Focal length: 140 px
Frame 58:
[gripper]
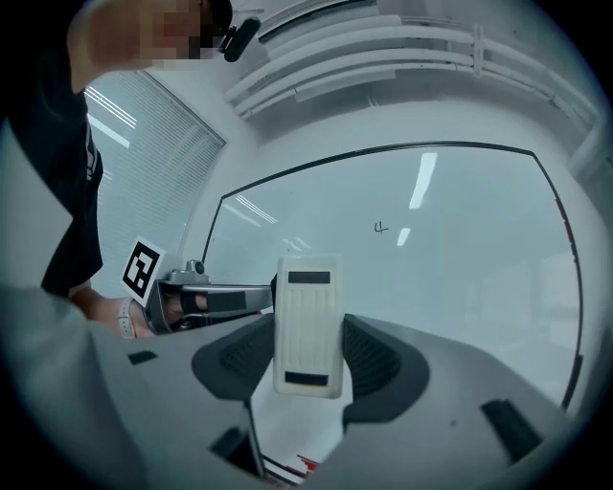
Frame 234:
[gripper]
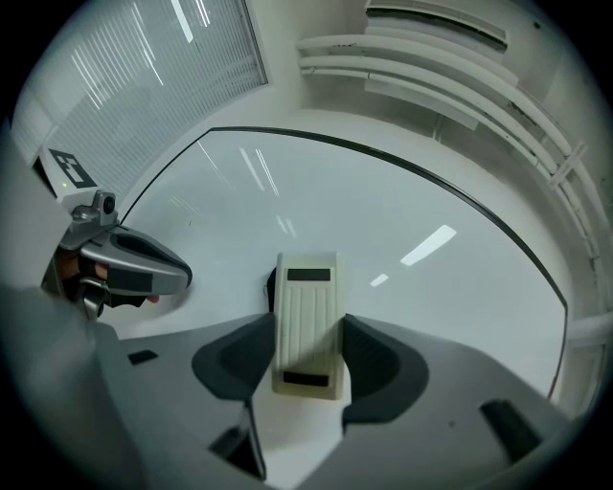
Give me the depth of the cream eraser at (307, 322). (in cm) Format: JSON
{"value_cm": 9.0}

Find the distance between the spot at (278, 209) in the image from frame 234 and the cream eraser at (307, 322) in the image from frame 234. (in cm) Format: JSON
{"value_cm": 13.0}

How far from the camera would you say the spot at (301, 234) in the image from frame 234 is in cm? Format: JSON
{"value_cm": 15.4}

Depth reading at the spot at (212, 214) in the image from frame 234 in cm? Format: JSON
{"value_cm": 19.0}

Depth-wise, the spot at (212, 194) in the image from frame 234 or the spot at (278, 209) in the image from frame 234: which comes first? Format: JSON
{"value": "spot at (278, 209) in the image from frame 234"}

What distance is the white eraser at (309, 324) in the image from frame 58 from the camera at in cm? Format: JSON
{"value_cm": 8.7}

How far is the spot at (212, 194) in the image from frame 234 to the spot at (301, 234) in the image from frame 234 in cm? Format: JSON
{"value_cm": 18.1}

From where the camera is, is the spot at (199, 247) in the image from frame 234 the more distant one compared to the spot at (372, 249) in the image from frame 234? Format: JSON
{"value": true}

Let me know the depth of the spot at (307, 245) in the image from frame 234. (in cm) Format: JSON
{"value_cm": 14.8}

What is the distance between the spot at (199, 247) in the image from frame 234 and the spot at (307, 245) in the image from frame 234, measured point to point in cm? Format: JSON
{"value_cm": 14.9}

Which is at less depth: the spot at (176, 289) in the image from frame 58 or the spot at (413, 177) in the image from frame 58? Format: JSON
{"value": "spot at (176, 289) in the image from frame 58"}

